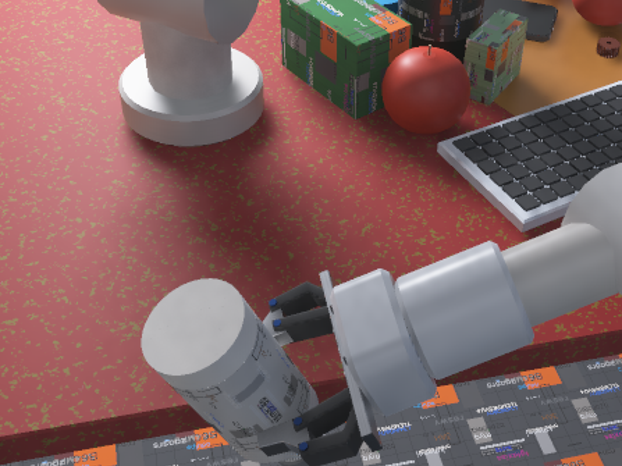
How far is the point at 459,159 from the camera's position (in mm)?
873

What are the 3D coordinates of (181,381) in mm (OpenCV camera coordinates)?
(-61, 71, 465)

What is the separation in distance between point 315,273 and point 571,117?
314 millimetres

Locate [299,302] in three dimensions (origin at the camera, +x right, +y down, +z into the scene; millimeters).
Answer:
(-6, 39, 550)

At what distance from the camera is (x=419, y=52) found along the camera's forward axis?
2.927ft

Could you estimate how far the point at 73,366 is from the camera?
2.341 feet

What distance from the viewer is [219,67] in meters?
0.899

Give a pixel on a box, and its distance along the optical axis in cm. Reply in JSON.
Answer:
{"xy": [341, 42], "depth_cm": 90.7}

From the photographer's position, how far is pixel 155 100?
90.6 centimetres

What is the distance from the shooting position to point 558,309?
488 mm

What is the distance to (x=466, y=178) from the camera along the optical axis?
868mm

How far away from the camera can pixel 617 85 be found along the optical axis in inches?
37.72
